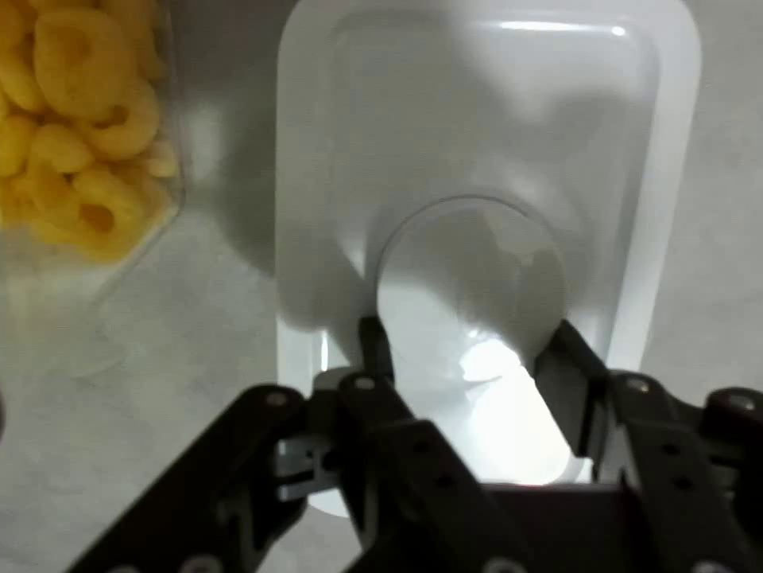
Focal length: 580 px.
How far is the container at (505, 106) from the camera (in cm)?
16.0
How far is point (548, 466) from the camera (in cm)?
18.9
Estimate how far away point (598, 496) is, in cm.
9.4
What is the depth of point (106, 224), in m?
0.22
